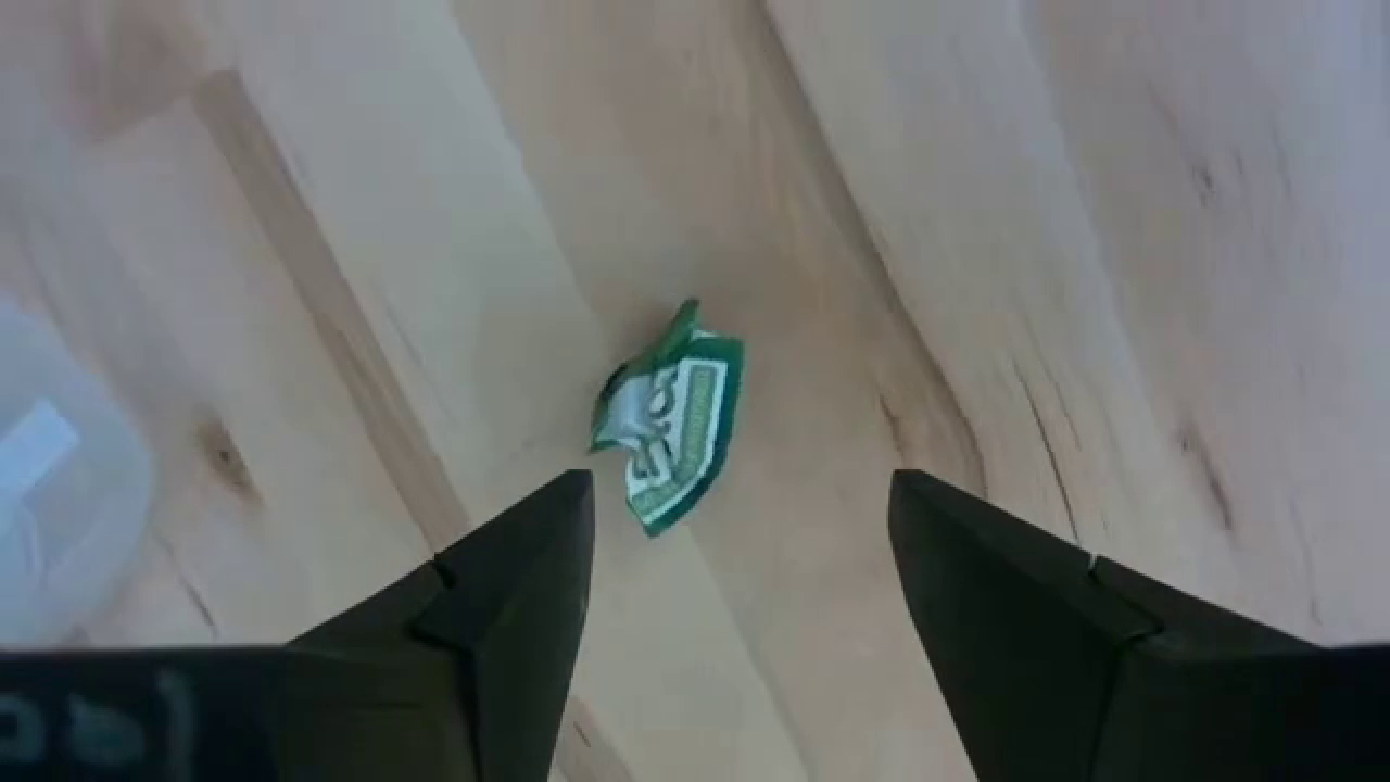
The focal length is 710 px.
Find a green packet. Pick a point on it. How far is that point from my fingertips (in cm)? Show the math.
Where the fingertips would meet: pixel (759, 509), depth ≈ 10.9 cm
Green packet: pixel (667, 400), depth ≈ 12.4 cm
Forward = object depth − fingertip depth = 12.4 − 10.9 = 1.5 cm
Right of the fingertips ≈ -1.5 cm
Down from the fingertips ≈ -1.6 cm
Total distance = √(forward² + right² + down²) = √(1.5² + (-1.5)² + (-1.6)²) = 2.7 cm
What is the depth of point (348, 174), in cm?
13.5
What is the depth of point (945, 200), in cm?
12.2
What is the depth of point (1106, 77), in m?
0.114
